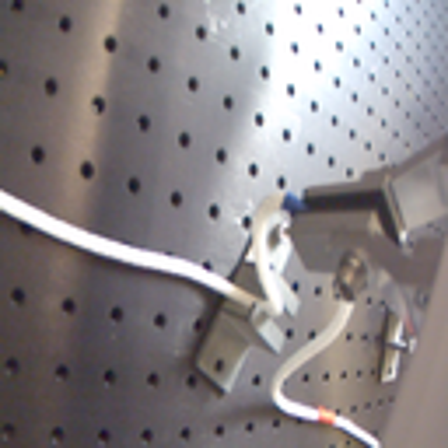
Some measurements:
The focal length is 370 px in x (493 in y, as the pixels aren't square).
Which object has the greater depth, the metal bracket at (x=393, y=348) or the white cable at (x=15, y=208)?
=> The metal bracket.
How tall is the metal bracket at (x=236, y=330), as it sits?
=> 3 cm.
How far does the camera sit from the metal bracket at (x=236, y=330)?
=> 22 cm.
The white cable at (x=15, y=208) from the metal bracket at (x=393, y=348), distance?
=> 32 cm.
